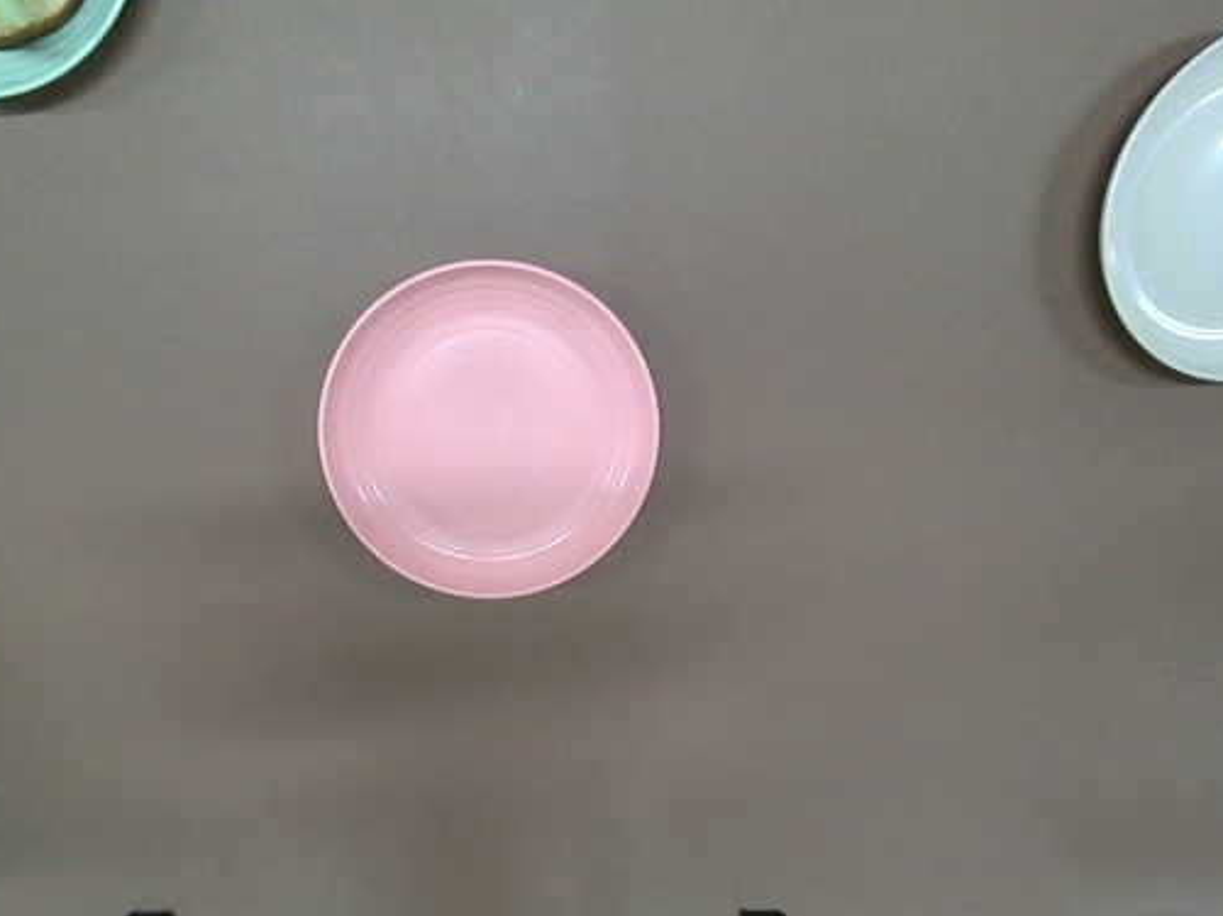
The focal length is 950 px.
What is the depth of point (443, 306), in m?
0.545
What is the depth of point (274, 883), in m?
0.666
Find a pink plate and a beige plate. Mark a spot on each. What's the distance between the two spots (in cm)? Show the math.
Pink plate: at (491, 428), depth ≈ 57.2 cm
Beige plate: at (1209, 211), depth ≈ 54.3 cm
Gap across the image ≈ 43.4 cm
Depth gap = 57.2 - 54.3 = 2.9 cm
Distance = √(gap across the image² + depth gap²) = √(43.4² + 2.9²) = 43.5 cm
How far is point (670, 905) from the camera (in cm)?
68.7
